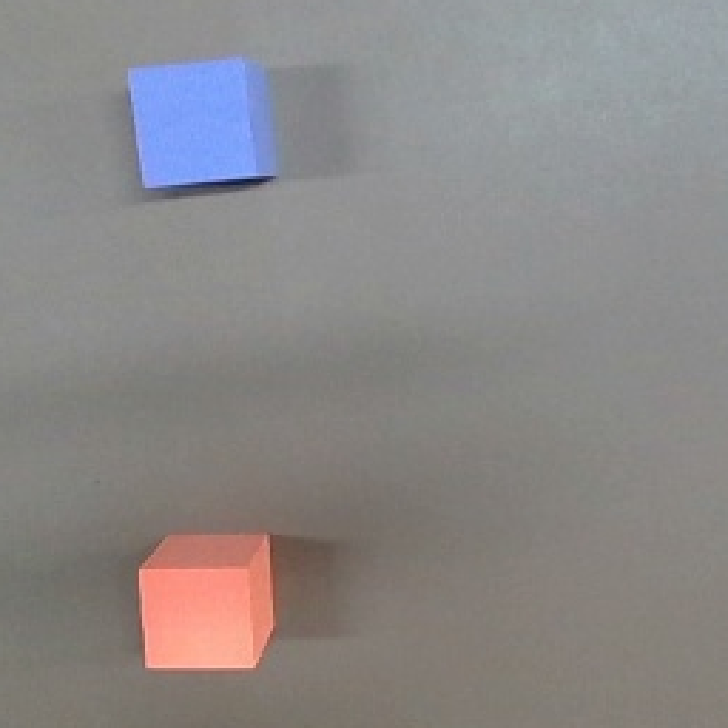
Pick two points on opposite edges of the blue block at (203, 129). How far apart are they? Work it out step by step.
Physical size ~ 6.0 cm
Edges: (197, 64), (208, 183)
Size in pixels = sqrt((208 - 197)**2 + (183 - 64)**2) = 120 px
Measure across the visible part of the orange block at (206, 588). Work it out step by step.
Physical size ~ 7.7 cm
Edges: (206, 536), (206, 669)
Size in pixels = 669 - 536 = 133 px
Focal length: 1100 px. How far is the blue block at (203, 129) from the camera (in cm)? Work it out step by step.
Distance = focal length * physical size / size in pixels = 1100 * 6.0 / 120 = 55.0 cm
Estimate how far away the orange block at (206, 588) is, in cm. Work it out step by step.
Distance = focal length * physical size / size in pixels = 1100 * 7.7 / 133 = 63.7 cm
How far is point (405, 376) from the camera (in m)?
0.65
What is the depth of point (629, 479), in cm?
65.1
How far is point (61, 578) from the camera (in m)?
0.68
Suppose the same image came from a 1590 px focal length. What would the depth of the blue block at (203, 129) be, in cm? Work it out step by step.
Distance = focal length * physical size / size in pixels = 1590 * 6.0 / 120 = 79.5 cm
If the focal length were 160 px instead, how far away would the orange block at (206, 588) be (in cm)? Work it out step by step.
Distance = focal length * physical size / size in pixels = 160 * 7.7 / 133 = 9.3 cm
